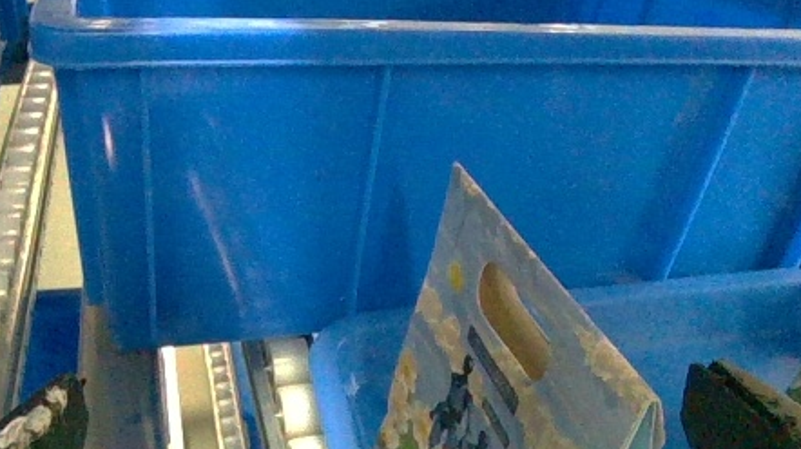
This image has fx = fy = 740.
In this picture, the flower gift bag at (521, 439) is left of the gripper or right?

right

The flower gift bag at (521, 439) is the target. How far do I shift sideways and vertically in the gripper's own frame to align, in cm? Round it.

5 cm to the right / 10 cm down

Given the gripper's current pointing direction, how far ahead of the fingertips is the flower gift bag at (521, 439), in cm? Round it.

9 cm

